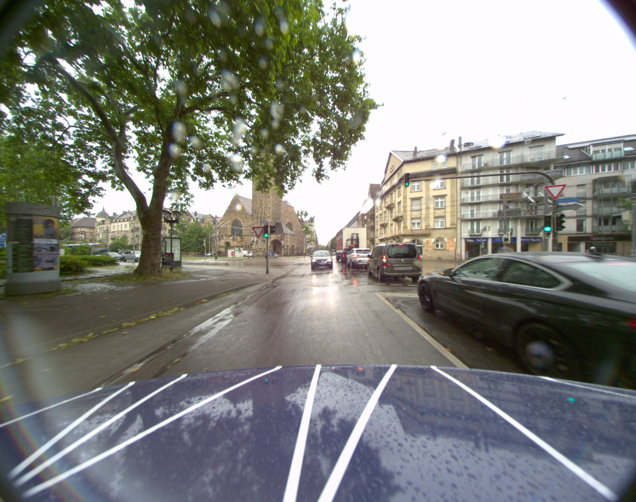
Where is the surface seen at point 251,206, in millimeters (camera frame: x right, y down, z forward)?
(-23279, -15969, 76474)

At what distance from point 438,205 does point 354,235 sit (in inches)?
1270

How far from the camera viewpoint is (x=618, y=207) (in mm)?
31644

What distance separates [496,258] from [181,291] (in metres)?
53.6

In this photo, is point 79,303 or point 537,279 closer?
point 537,279

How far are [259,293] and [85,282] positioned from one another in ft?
28.3

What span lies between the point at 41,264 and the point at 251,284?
652cm

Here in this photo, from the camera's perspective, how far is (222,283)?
34.1 ft

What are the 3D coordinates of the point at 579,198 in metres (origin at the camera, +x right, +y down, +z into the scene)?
(41.43, -8.80, 35.50)

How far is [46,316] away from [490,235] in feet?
155

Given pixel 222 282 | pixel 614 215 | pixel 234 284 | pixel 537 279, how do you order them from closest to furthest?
pixel 537 279 < pixel 234 284 < pixel 222 282 < pixel 614 215

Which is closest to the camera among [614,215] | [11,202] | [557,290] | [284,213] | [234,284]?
[557,290]

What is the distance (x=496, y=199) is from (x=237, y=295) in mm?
44102

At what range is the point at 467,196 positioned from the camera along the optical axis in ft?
126

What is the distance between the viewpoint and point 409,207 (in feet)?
138

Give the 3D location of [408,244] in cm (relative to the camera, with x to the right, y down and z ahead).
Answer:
(1682, -181, 4221)

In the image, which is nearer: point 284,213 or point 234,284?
point 234,284

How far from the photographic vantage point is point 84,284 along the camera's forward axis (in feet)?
32.5

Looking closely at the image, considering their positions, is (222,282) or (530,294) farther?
(222,282)

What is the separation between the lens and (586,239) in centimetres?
3486

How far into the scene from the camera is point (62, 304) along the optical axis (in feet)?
21.2

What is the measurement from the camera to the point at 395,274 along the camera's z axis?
9506 mm

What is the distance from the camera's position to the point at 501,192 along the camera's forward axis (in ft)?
120
